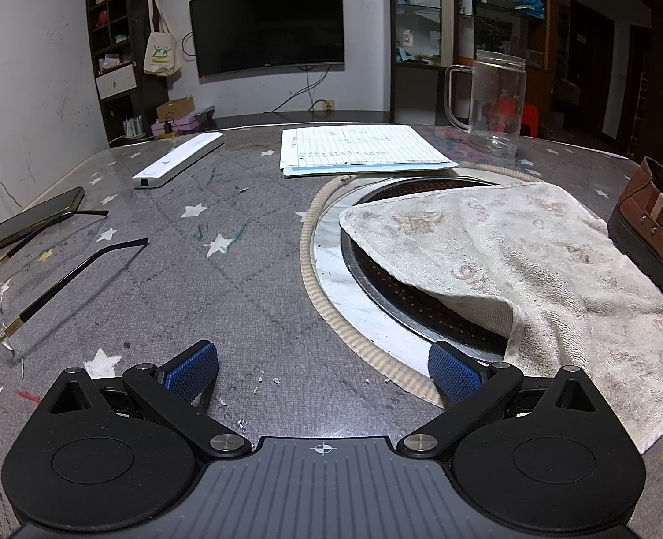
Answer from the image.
(1) Where in the image can you see the white remote?
Solution: 178,160
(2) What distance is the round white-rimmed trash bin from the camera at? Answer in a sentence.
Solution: There isn't a round white-rimmed trash bin in this view.
(3) How far is the worn white towel at pixel 523,260 from me, looking through this camera? Tell me briefly.
Solution: 195mm, roughly.
